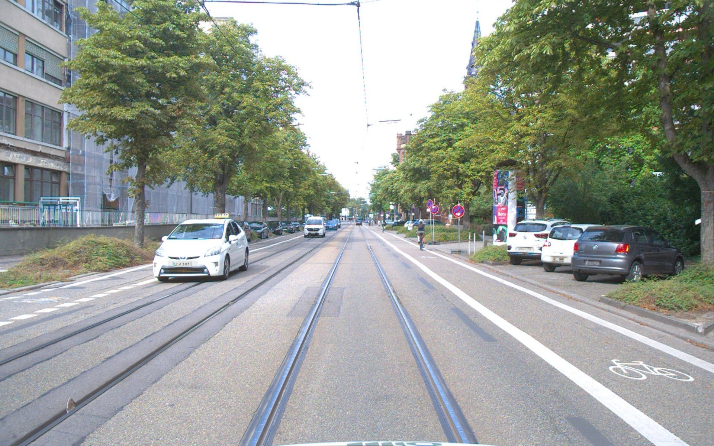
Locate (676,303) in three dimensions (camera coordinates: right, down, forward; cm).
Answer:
(540, 139, 1035)

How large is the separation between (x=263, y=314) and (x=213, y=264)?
19.9 feet

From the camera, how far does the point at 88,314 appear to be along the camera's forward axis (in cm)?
969

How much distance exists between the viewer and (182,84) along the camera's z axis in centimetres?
2572

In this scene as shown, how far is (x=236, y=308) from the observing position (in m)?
10.3

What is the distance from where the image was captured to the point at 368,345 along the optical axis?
7216 millimetres

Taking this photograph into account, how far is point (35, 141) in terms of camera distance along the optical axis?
4089cm

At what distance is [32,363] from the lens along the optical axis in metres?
6.36

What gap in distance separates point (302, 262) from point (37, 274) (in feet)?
27.8

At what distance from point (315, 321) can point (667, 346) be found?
491 cm

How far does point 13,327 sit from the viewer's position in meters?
8.54

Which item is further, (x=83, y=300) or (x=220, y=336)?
(x=83, y=300)

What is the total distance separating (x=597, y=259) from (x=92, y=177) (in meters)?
40.3

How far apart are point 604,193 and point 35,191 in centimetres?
3936

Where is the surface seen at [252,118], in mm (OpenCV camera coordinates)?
(-6421, -5620, 34909)

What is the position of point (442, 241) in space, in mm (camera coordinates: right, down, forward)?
(5608, 1461, 42344)

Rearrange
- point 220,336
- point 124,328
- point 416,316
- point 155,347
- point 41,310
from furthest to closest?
point 41,310
point 416,316
point 124,328
point 220,336
point 155,347

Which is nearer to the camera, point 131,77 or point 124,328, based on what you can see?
point 124,328

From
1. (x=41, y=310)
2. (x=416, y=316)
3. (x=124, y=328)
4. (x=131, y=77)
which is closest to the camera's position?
(x=124, y=328)

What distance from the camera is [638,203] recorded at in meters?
25.9

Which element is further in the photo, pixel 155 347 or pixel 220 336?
pixel 220 336

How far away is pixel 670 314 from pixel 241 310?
701cm

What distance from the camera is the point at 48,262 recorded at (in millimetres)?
17485
